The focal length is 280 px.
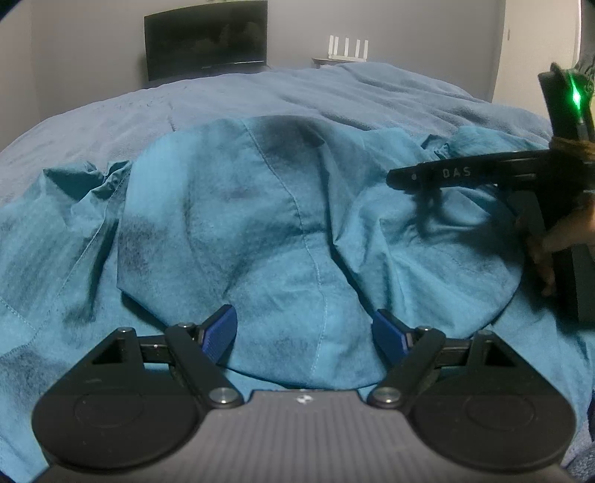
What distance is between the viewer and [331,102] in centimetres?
56.1

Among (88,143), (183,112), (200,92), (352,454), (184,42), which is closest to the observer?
(352,454)

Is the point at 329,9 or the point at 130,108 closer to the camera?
the point at 130,108

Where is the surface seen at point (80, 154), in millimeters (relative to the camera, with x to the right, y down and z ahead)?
(-406, -173, 369)

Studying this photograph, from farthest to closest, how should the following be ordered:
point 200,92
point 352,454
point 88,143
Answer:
point 200,92 > point 88,143 > point 352,454

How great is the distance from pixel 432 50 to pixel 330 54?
861mm

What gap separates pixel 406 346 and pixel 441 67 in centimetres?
245.0

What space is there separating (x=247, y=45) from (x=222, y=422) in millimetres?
1865

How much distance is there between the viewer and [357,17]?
140.4cm

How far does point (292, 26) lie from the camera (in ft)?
4.60

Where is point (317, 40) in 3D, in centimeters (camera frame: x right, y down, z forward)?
(10.5, -139.9, 149.1)

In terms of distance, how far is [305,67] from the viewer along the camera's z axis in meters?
1.61

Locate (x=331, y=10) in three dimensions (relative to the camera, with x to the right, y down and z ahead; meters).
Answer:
(0.197, -1.595, 1.357)

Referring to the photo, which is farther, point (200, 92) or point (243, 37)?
point (243, 37)

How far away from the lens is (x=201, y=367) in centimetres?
7.3

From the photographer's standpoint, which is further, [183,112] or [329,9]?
[329,9]

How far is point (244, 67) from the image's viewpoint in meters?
1.47

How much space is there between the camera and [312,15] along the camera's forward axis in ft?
4.48

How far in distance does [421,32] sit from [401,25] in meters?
0.18

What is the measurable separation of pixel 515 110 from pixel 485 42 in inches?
84.42

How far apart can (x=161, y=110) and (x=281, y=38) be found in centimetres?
140.2

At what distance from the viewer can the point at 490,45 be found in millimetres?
1544

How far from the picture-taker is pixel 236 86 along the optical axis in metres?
0.69
